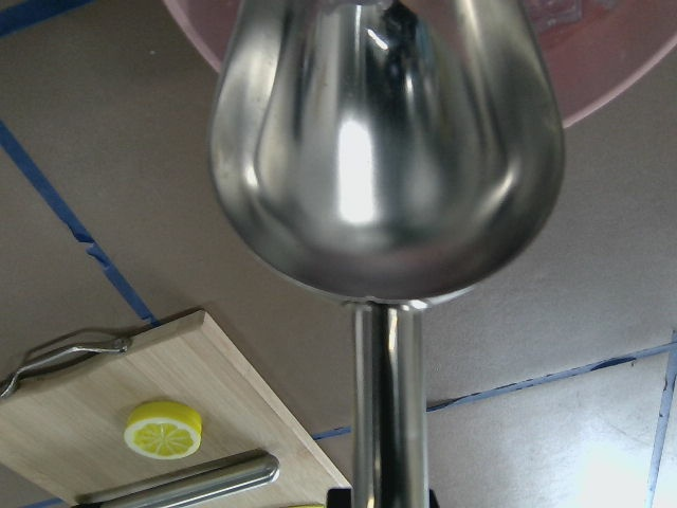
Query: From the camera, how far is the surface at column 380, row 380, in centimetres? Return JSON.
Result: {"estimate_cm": 10.6}
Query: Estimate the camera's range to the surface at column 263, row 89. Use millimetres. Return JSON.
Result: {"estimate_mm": 116}
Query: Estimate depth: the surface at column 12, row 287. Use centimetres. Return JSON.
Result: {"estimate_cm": 33.1}
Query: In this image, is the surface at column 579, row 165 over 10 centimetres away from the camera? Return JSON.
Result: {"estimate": true}
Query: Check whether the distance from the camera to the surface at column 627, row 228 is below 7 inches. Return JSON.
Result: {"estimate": false}
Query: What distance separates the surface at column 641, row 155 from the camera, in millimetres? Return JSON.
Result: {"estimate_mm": 308}
